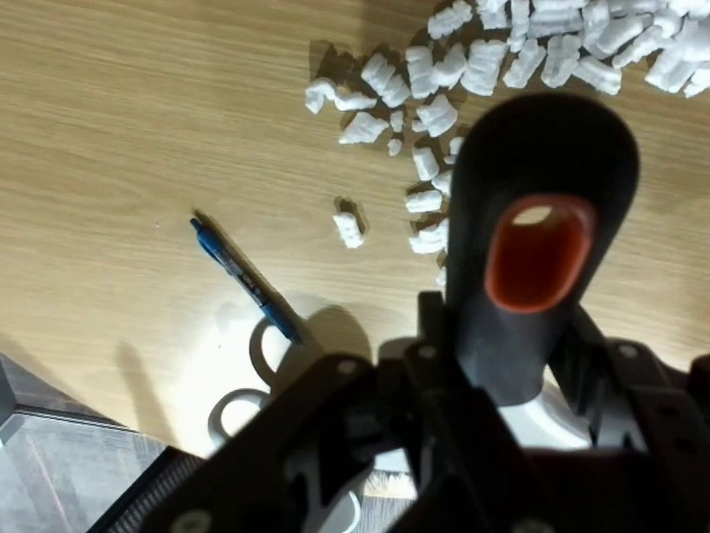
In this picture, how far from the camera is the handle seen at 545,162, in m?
0.096

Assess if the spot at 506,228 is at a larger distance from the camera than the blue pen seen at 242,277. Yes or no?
No

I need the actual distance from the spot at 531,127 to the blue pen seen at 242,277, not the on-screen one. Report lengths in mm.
368

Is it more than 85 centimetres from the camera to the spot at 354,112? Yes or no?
No

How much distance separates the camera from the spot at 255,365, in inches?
19.8

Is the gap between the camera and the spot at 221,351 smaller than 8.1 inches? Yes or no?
No

